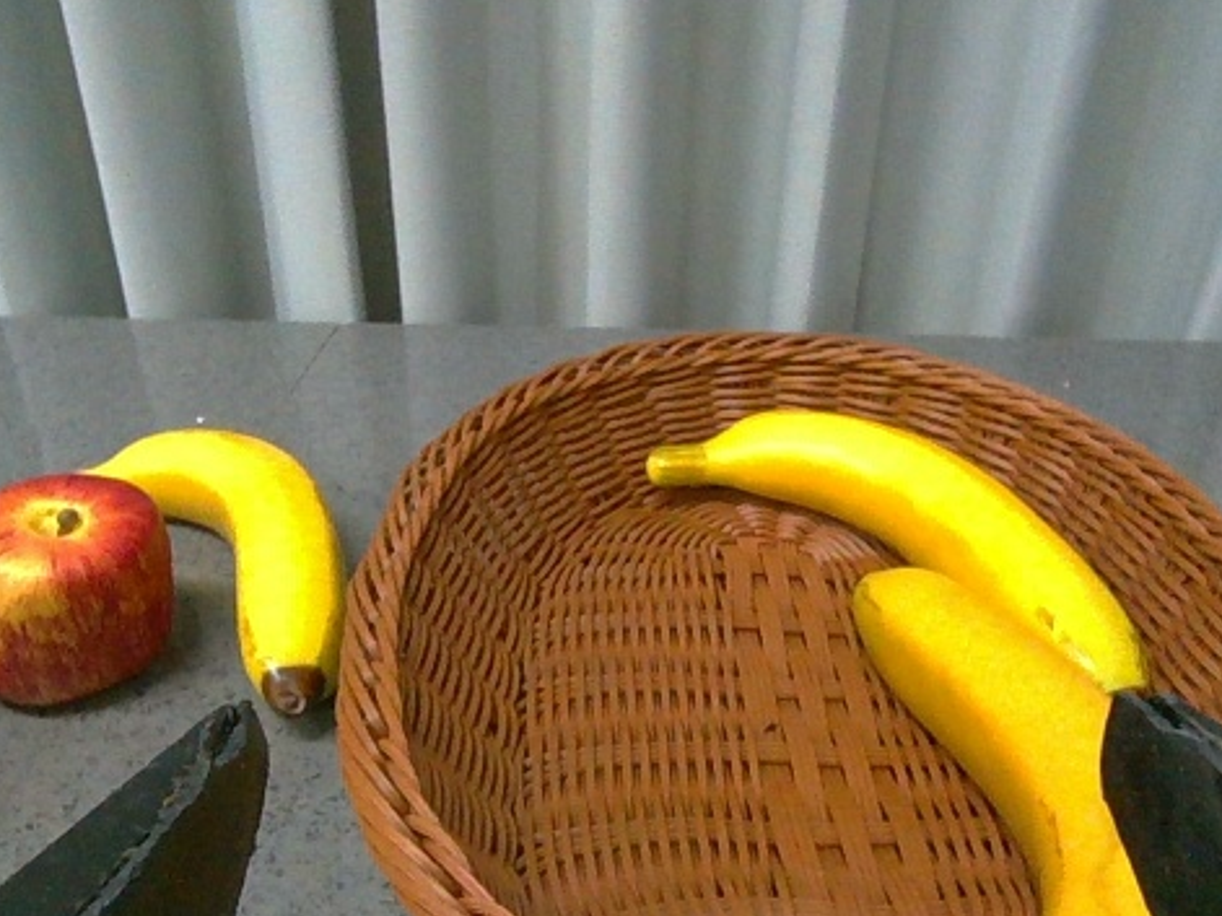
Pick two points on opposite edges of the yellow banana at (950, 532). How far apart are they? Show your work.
True size ≈ 15.8 cm
Edges: (723, 429), (1123, 611)
Size in the image = √((1123 − 723)² + (611 − 429)²) = 439 px
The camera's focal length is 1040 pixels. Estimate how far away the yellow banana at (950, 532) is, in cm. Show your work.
Distance = focal length × true size / size in the image = 1040 × 15.8 / 439 = 37.4 cm
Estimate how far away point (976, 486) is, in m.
0.360
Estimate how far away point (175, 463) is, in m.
0.408
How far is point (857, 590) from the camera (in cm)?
33.8
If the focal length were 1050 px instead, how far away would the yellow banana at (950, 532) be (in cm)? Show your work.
Distance = focal length × true size / size in the image = 1050 × 15.8 / 439 = 37.8 cm
